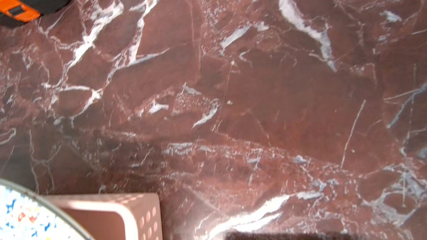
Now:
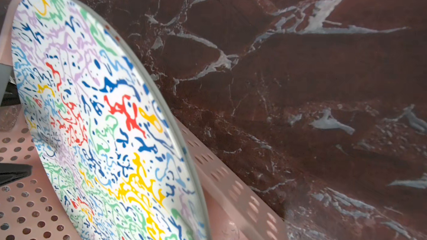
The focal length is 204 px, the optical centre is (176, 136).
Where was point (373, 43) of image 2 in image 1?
[159, 60]
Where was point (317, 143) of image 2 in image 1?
[155, 121]
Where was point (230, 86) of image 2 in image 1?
[103, 108]
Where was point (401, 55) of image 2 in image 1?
[171, 62]
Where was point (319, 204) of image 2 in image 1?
[169, 156]
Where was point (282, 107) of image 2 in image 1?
[132, 109]
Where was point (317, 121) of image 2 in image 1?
[151, 109]
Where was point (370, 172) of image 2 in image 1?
[183, 125]
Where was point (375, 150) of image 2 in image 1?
[180, 113]
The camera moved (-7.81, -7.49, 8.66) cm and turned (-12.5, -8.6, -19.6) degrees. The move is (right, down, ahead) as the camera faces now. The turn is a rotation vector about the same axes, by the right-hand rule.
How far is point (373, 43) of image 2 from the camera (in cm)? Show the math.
Match in image 1: (159, 60)
Lens distortion: small, but non-square pixels can throw off triangulation
Depth: about 13.6 cm
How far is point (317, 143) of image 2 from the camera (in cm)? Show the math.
Match in image 1: (155, 121)
Lens distortion: small
With the camera's turn undone = (155, 121) rotated by (12.5, 8.6, 19.6) degrees = (199, 74)
Parallax in x = 199 - 317 = -118 px
Pixels from centre = 199 - 176 = 23 px
Depth = (focal length * move right - pixels from centre * move ahead) / parallax = (204 * (-7.81) - 23 * 8.66) / (-118) = (-1593.24 - 199.18) / (-118) = -1792.42 / (-118) = 15.2 cm
